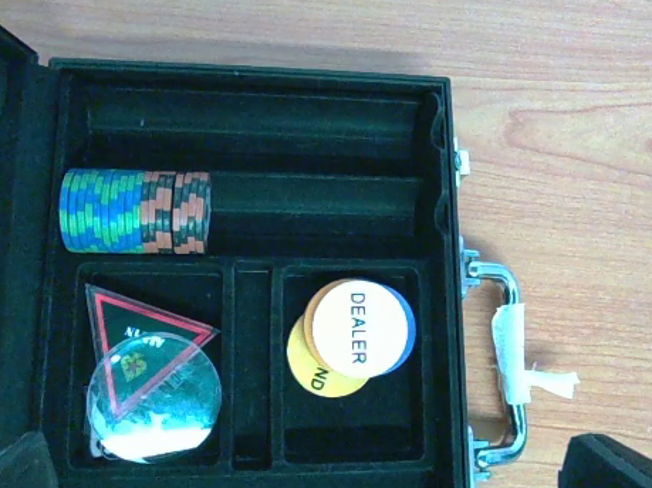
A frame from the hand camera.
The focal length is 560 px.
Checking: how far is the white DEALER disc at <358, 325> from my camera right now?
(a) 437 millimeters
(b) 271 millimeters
(b)

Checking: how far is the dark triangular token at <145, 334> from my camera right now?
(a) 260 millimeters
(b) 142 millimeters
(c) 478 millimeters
(a)

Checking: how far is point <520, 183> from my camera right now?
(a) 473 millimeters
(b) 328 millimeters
(b)

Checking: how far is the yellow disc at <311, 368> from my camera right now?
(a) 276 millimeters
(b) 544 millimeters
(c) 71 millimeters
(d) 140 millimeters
(a)

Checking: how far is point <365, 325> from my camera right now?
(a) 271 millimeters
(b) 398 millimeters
(a)

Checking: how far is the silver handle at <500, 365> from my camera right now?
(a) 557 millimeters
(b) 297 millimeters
(b)

